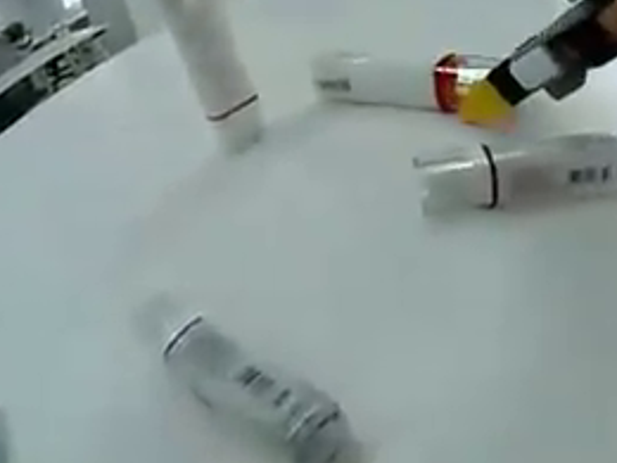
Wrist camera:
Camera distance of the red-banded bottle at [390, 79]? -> 377 mm
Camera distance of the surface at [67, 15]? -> 4426 mm
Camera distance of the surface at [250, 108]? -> 390 mm
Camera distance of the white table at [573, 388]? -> 165 mm
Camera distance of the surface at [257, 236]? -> 296 mm
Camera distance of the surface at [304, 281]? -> 254 mm
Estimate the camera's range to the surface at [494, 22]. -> 541 mm
